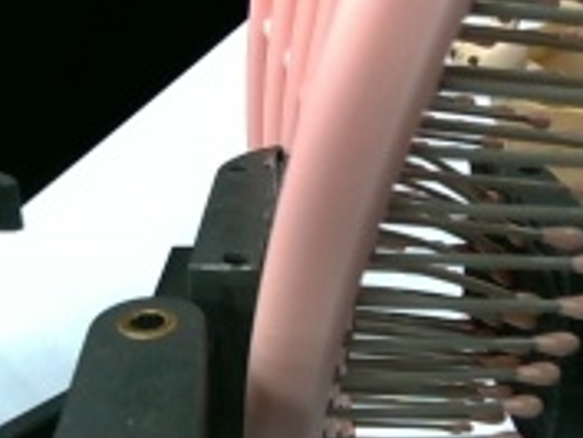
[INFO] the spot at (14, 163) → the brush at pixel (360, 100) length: 134.9 centimeters
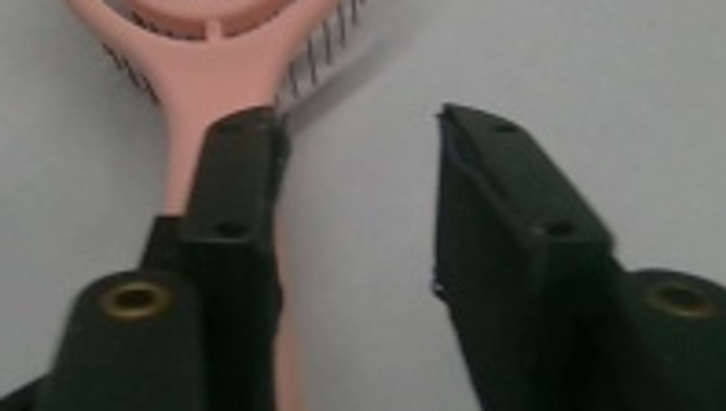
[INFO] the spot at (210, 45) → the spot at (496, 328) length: 9.1 centimeters
